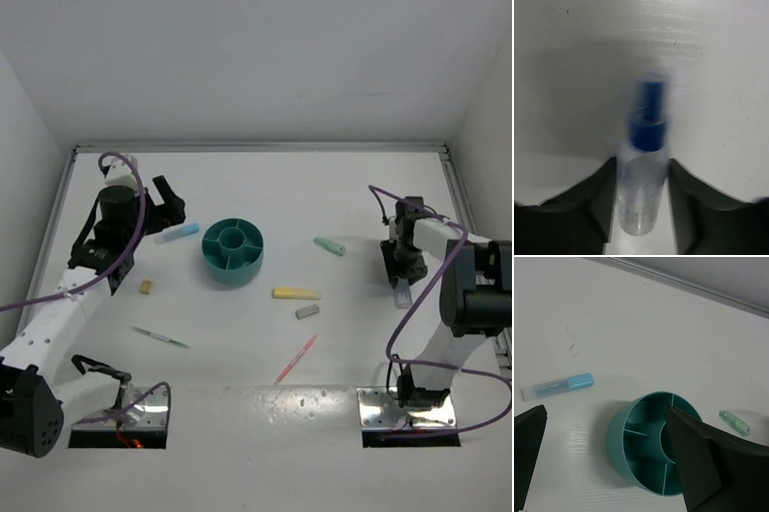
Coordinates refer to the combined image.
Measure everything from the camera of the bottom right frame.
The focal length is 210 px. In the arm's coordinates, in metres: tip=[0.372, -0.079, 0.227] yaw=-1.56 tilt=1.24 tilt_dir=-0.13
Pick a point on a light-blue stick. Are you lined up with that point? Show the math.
Light-blue stick: pixel (557, 386)
Where the gripper would land, going straight down: (562, 438)
Offset right in the picture ≈ -0.015 m
Offset up in the picture ≈ 0.082 m
Picture right, in the arm's axes = (cos(yaw), sin(yaw)) = (cos(-1.56), sin(-1.56)) = (0.011, -1.000)
Picture up, in the arm's axes = (-sin(yaw), cos(yaw)) = (1.000, 0.011)
Move = offset right · picture right + offset up · picture up = -0.015 · (0.011, -1.000) + 0.082 · (1.000, 0.011) = (0.082, 0.016) m
Target = tip + move = (0.372, -0.079) + (0.082, 0.016) = (0.454, -0.063) m
Distance to move = √(0.082² + 0.016²) = 0.084 m
Lined up (within 0.02 m)? 0.084 ≥ 0.02, so no
